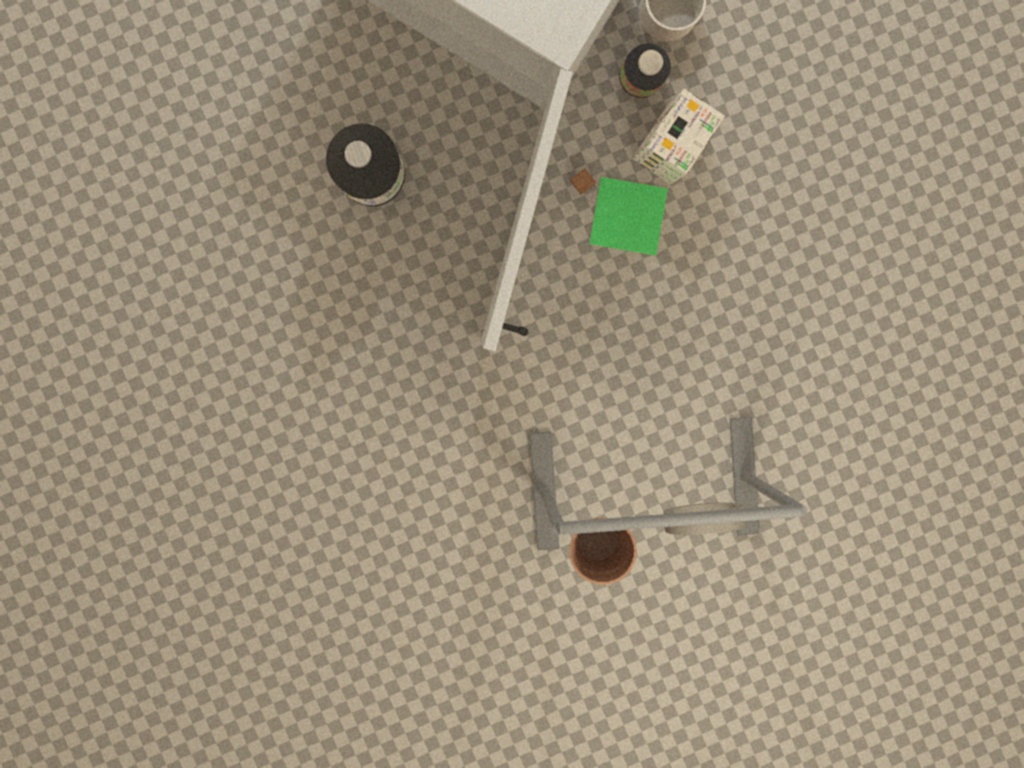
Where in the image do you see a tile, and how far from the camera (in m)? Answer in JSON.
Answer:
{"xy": [628, 216], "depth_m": 2.378}

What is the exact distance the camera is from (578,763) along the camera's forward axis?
7.917ft

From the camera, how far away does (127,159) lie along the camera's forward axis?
7.752 feet

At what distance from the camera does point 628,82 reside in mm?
2300

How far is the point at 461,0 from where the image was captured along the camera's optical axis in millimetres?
1936

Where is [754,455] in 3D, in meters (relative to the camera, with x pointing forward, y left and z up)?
(2.390, -0.330, -0.097)

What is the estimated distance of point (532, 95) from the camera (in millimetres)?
2355

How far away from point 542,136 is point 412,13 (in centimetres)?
48.8

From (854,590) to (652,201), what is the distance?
601mm

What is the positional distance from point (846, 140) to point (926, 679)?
748mm

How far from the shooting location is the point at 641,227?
2.379m

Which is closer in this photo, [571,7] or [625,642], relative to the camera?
[571,7]

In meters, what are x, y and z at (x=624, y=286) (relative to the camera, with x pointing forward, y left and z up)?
(2.386, -0.153, 0.133)

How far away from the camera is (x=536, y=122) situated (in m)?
2.374

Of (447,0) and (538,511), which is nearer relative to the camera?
(447,0)

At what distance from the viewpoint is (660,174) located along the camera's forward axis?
7.718 ft

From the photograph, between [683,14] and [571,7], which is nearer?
[571,7]

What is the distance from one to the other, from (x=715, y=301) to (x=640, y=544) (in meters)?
0.347
